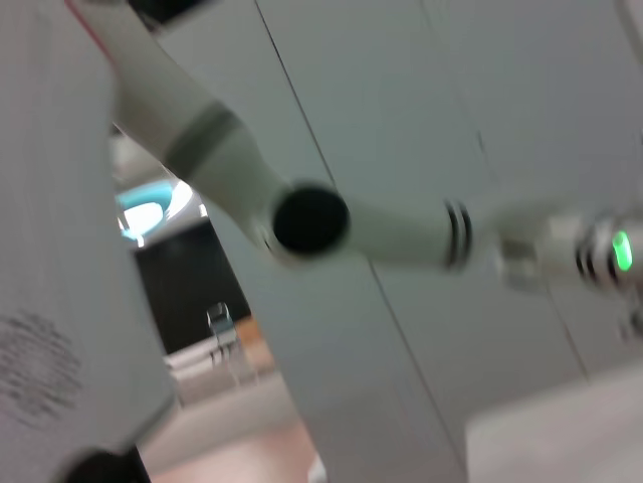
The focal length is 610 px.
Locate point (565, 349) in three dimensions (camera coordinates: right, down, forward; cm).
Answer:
(53.1, 23.7, 137.4)

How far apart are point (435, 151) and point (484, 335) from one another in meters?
0.45

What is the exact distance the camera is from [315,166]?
1.52m

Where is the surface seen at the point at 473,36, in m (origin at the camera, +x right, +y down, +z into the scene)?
(0.330, -0.468, 1.387)

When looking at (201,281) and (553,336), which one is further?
(201,281)

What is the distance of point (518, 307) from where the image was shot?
4.567 ft

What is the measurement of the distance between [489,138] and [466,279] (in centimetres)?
32.7

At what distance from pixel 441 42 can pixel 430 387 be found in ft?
2.67

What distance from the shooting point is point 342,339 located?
59.97 inches

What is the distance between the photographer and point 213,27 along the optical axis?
1572 millimetres

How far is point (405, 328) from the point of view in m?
1.48

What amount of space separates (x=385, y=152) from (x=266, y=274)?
43.5 cm

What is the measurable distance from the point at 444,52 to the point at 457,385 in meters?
0.78

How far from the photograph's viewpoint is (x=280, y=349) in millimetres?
1576

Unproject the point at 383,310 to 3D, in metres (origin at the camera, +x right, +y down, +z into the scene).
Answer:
(0.135, 0.163, 1.487)

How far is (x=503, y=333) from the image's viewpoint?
1.41 m

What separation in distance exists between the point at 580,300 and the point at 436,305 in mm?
313

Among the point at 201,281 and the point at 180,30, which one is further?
the point at 201,281

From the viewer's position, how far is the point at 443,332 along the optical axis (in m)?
1.45

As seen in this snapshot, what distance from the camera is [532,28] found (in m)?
1.34
